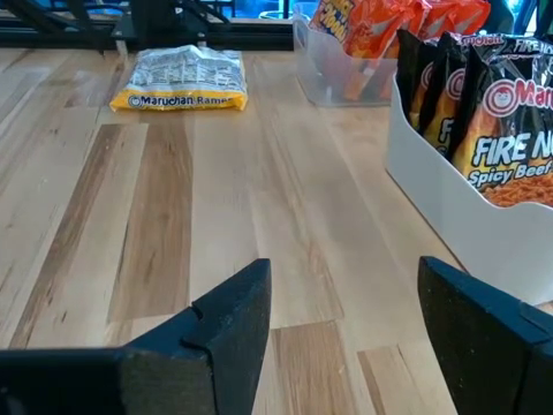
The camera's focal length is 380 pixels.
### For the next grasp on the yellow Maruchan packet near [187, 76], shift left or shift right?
left

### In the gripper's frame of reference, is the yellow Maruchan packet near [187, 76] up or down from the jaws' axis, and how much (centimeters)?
up 4.7

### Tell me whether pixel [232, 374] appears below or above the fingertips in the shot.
below

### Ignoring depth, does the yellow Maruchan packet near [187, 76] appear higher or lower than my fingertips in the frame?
higher

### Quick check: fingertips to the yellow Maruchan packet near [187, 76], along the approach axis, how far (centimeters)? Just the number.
32.2

